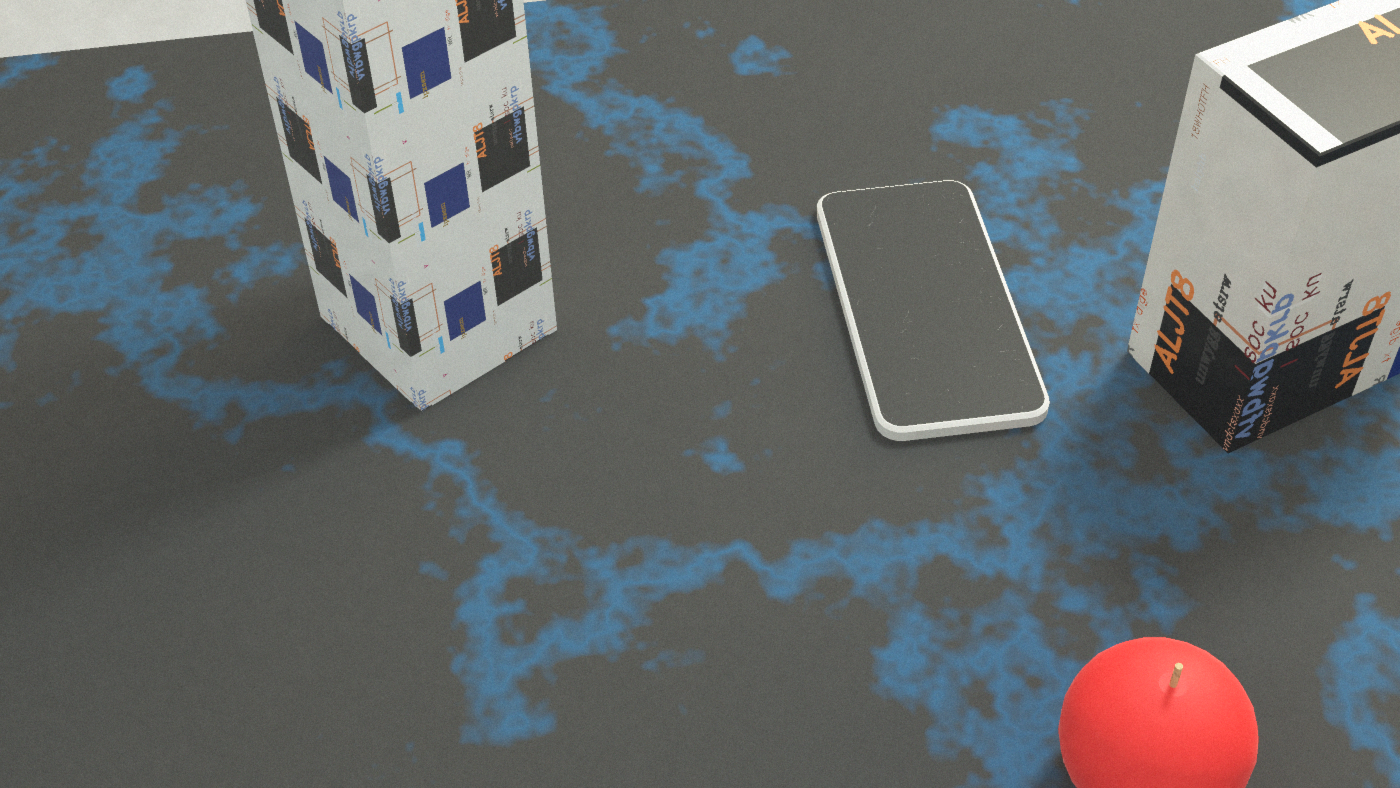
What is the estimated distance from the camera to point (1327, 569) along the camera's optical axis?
66.3cm

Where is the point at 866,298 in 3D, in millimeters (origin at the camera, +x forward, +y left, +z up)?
(752, -70, 40)

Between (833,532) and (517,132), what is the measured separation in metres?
0.19

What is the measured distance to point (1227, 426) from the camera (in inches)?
27.35

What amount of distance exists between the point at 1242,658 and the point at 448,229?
0.33 metres

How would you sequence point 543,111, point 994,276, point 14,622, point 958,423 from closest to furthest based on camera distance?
point 14,622 → point 958,423 → point 994,276 → point 543,111

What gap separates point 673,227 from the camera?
797 millimetres

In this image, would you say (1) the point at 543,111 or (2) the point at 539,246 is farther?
(1) the point at 543,111

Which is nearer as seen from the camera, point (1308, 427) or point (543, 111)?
point (1308, 427)

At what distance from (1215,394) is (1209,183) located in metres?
0.09

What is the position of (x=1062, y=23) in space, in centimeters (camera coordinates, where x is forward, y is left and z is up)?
(89.7, -18.2, 18.6)

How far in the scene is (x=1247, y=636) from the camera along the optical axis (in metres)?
0.64

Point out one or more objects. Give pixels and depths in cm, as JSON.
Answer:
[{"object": "phone", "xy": [929, 312], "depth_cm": 74.6}]

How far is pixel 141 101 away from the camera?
0.86 metres

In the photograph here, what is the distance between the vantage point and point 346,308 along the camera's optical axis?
2.391ft

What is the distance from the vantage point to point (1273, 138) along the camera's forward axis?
609mm

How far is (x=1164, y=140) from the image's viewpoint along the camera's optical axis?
2.733 ft

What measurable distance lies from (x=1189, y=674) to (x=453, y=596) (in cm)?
26.4
